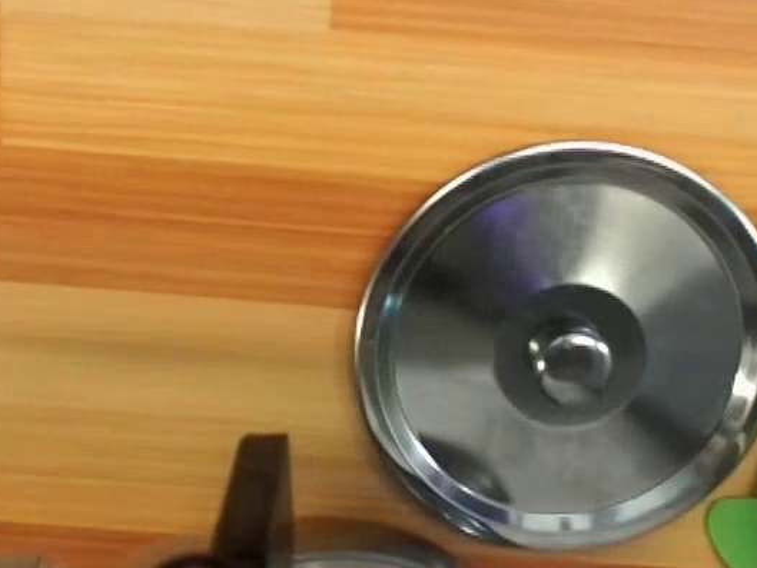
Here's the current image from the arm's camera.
Query: What width must the gripper clear to close on the round shiny knob @ (570, 355)?
Result: around 0.7 in
Query: Work out how far the round shiny knob @ (570, 355) is from the camera's viewpoint.
Result: around 9.6 in
